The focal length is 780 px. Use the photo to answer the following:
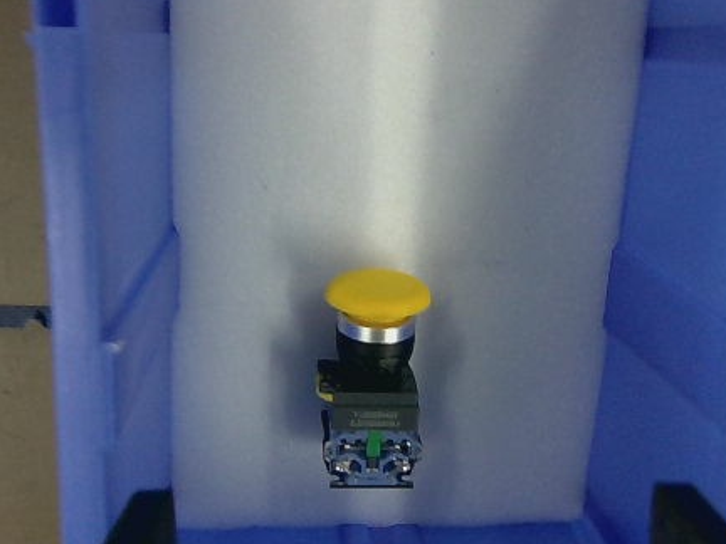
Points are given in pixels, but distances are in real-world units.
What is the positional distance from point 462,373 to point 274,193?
4.60 inches

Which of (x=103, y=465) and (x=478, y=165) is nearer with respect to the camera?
(x=103, y=465)

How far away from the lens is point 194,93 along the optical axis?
30.6 cm

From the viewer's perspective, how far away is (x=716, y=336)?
10.95 inches

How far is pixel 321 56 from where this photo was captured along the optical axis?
0.309 meters

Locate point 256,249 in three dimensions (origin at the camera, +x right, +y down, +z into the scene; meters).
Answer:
(-0.045, -0.010, 0.327)

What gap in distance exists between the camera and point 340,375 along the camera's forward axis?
31.8 cm

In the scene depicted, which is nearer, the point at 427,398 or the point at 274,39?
the point at 274,39

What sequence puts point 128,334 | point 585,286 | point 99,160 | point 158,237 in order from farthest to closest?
point 585,286 > point 158,237 > point 128,334 > point 99,160

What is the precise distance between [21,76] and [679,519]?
28.0 cm

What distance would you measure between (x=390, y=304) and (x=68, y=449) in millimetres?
134

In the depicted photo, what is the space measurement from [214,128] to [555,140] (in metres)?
0.142

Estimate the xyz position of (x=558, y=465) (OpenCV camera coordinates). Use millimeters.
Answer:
(92, 91, 374)

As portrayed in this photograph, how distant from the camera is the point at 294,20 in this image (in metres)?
0.304

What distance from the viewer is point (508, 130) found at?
12.76 inches

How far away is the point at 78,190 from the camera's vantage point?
0.210m

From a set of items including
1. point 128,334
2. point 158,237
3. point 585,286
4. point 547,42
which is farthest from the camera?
point 585,286

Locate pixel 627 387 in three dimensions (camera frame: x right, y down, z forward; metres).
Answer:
(0.114, 0.049, 0.342)

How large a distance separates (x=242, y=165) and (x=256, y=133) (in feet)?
0.047

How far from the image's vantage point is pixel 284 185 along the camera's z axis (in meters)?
0.321

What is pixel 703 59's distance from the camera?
28.8cm

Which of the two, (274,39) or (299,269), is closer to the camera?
(274,39)
